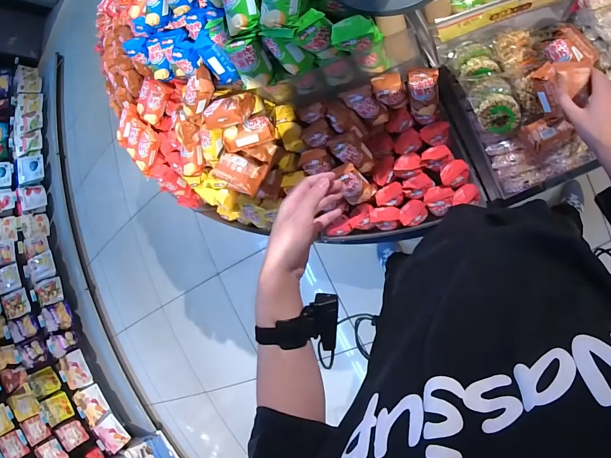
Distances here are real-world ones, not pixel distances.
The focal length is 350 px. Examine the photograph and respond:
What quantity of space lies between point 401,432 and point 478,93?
0.544 m

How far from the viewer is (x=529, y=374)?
195 millimetres

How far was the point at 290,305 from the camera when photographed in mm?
412

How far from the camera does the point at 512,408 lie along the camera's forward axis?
182 millimetres

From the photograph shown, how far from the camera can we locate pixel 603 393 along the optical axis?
0.141 m

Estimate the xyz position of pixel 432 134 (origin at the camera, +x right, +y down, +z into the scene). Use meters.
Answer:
(0.235, -0.181, 0.622)

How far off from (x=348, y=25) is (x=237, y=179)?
0.311 meters

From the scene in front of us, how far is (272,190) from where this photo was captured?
2.193 feet

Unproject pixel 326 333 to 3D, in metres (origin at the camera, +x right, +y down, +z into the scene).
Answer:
(0.023, 0.131, 0.435)

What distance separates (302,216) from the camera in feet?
1.334

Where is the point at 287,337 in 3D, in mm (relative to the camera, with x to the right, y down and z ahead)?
(-26, 127, 408)

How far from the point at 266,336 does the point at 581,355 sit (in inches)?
13.06

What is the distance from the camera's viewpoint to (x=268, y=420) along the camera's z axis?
1.308ft

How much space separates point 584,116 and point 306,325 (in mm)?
469

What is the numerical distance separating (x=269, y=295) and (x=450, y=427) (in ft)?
0.831

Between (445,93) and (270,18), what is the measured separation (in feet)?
1.637

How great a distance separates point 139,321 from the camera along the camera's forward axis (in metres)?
2.158

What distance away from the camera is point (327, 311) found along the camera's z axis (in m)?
0.426
